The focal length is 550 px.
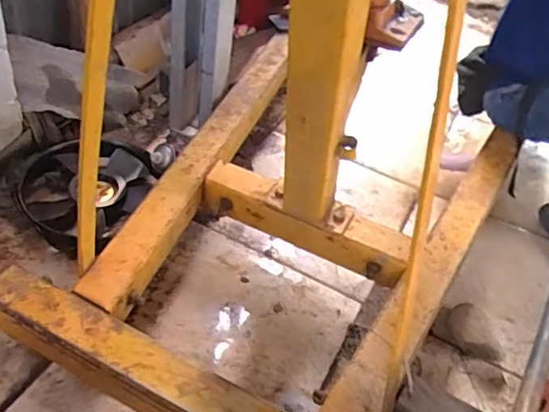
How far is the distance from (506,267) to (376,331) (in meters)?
0.51

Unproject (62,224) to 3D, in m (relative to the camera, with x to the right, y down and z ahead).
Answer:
(-0.407, 0.035, 1.034)

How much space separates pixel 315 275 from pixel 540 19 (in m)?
0.64

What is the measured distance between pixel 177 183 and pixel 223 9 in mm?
346

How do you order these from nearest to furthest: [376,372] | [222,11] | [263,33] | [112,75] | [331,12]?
[331,12]
[376,372]
[222,11]
[112,75]
[263,33]

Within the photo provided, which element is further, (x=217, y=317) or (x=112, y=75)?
(x=112, y=75)

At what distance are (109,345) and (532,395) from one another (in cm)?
50.3

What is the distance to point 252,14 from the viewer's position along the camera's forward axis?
1.57 meters

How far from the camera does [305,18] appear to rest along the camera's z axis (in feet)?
1.99

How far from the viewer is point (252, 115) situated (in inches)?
45.80

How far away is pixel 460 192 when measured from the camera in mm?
1060

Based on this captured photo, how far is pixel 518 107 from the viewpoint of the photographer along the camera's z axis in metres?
1.13

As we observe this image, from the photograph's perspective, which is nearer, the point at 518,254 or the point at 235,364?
the point at 235,364

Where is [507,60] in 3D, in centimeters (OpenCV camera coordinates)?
(47.4, -29.6, 115.4)

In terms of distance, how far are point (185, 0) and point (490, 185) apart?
705mm

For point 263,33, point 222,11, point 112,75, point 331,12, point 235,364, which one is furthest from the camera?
point 263,33

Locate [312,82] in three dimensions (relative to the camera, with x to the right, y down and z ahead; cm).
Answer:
(4.6, -15.2, 68.2)

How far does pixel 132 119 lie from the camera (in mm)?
1291

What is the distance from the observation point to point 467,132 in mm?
1473

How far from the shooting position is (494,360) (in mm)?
967

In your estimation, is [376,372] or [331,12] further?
[376,372]

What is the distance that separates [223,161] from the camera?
1.04 metres

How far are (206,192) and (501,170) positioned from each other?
59.4 centimetres
